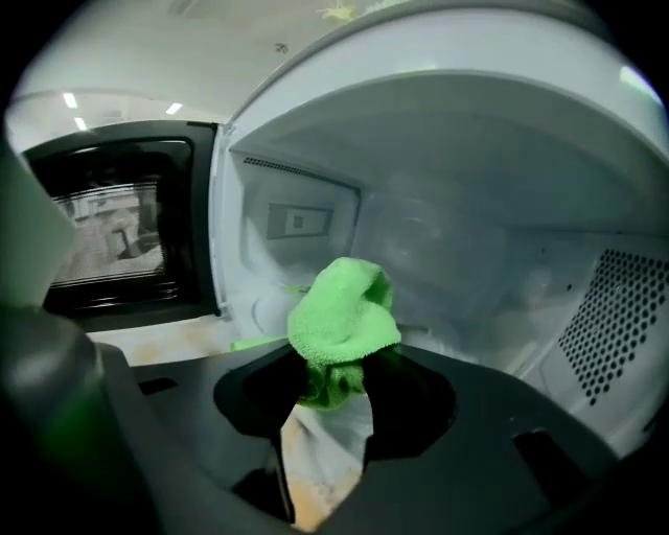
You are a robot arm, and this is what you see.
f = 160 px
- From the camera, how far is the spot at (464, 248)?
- 233 mm
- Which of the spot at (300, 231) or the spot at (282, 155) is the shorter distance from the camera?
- the spot at (282, 155)
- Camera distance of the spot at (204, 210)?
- 138 mm
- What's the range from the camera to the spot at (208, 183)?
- 130 mm
